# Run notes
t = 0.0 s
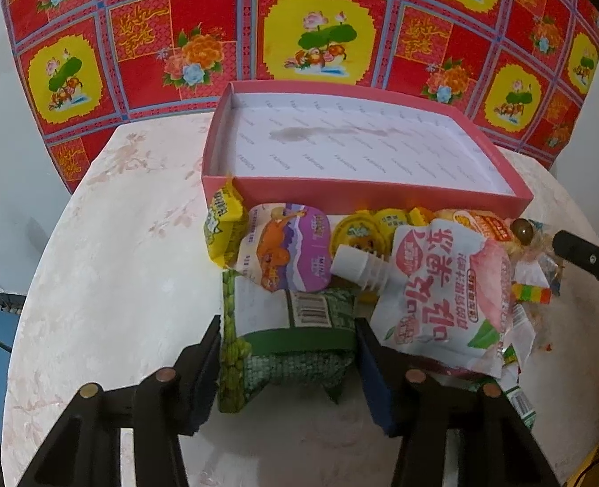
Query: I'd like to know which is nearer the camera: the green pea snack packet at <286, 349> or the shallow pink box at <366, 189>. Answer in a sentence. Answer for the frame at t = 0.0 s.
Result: The green pea snack packet is in front.
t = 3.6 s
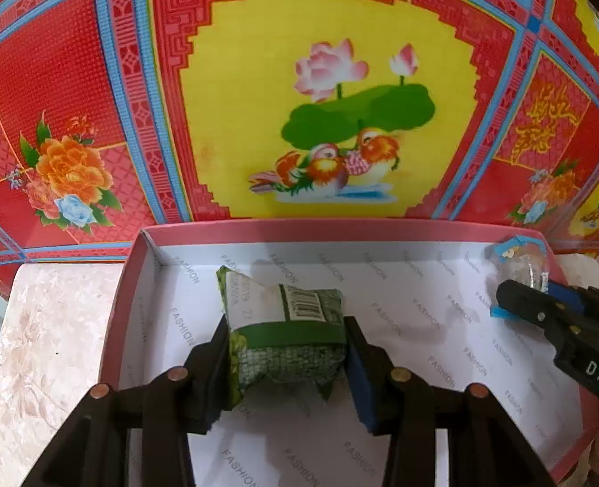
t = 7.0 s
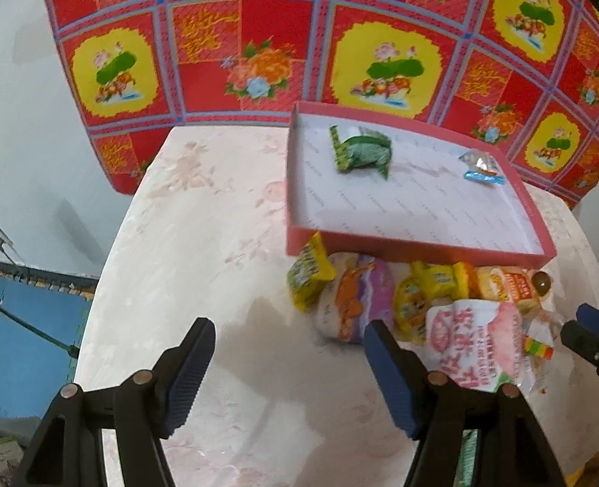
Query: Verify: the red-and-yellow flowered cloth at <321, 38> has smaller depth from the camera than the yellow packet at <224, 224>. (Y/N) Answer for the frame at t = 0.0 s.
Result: N
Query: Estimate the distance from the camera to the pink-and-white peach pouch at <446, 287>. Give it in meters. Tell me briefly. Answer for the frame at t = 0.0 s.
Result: Depth: 0.111 meters.
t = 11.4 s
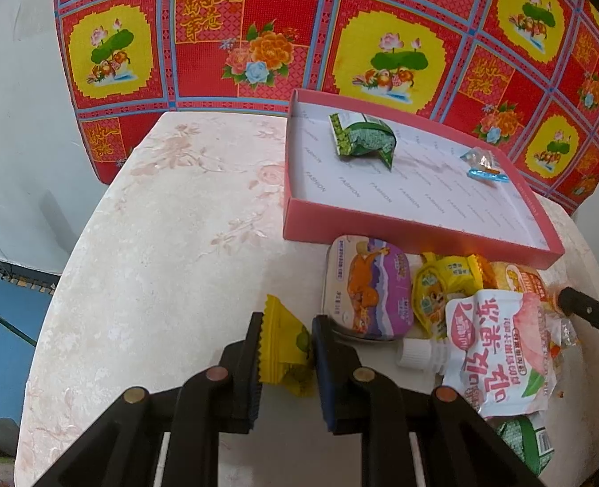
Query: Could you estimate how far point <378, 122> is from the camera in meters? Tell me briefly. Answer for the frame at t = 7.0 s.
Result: 0.277 meters or so.
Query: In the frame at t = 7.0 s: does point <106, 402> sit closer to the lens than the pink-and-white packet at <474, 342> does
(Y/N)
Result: Y
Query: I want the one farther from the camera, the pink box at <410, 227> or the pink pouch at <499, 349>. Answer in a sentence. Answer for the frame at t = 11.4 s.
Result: The pink box is further away.
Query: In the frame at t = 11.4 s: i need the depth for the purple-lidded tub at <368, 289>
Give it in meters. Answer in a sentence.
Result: It's 0.132 meters away.
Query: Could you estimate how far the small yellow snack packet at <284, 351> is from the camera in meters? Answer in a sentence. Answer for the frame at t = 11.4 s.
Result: I'd say 0.088 meters.
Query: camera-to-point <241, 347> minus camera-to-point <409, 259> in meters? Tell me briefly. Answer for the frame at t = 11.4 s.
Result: Estimated -0.080 meters.
